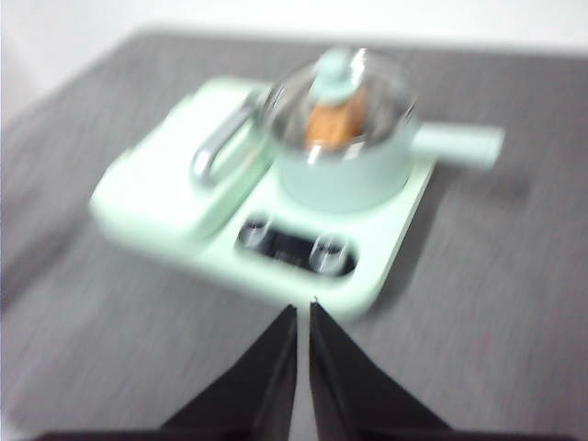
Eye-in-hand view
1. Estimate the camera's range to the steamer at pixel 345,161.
38.1 centimeters
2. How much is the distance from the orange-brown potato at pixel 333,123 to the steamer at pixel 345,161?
5.5 centimeters
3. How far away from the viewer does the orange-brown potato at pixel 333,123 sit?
41.5 centimeters
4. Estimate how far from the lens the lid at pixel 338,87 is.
39.9 centimeters
